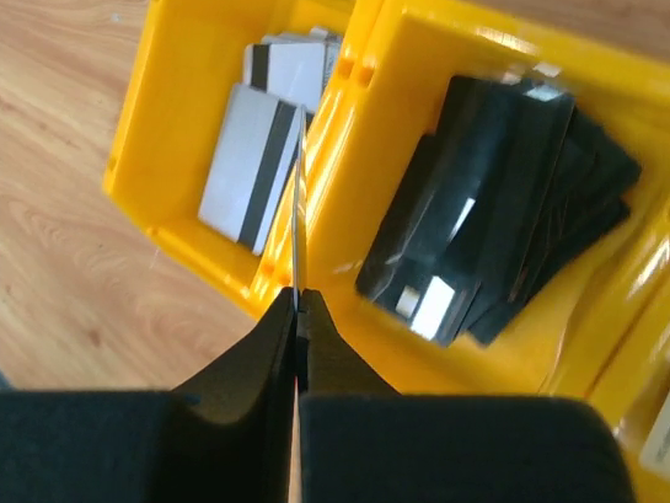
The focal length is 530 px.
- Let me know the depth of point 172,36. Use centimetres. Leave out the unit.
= 25.1
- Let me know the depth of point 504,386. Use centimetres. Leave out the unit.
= 24.8
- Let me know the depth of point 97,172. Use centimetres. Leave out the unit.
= 39.8
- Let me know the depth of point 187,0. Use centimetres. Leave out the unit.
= 24.6
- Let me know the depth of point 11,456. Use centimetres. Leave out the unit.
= 3.2
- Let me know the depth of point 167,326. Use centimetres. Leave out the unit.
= 37.7
